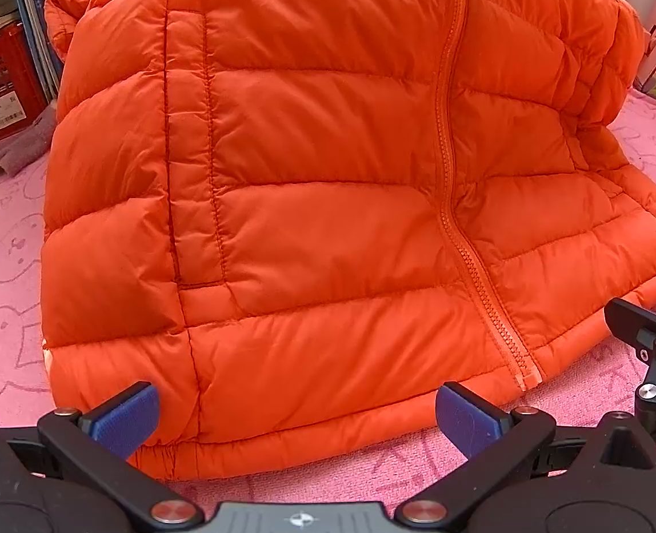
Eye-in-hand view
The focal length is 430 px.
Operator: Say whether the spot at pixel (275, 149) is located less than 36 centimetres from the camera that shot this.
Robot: Yes
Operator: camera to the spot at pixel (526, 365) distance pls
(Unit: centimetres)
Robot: Around 19.1 centimetres
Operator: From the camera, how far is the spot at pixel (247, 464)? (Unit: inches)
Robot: Around 6.1 inches
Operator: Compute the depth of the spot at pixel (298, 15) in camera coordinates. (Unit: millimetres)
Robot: Around 176 millimetres
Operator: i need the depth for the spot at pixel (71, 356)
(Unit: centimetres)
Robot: Around 15.6 centimetres
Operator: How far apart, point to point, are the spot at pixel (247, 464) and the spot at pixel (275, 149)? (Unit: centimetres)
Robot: Around 13.2 centimetres
